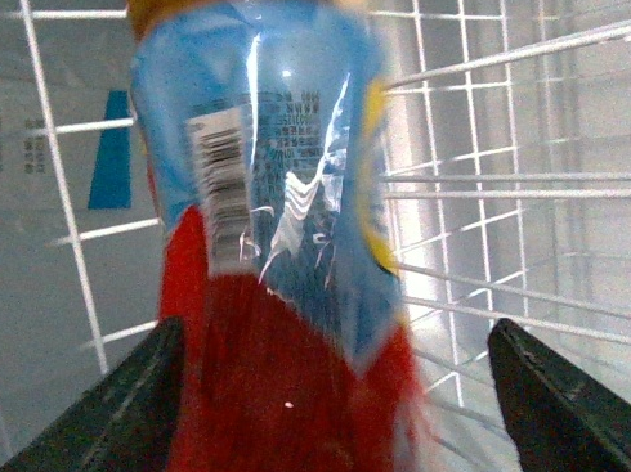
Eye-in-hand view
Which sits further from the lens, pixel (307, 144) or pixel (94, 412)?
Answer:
Pixel (307, 144).
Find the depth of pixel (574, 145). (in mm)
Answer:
Approximately 369 mm.
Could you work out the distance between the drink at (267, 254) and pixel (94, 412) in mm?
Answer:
Approximately 40 mm.
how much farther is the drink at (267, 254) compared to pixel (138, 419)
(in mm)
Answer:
Approximately 23 mm.
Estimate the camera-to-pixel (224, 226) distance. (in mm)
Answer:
Approximately 98 mm.
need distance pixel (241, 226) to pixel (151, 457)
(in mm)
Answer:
Approximately 42 mm.
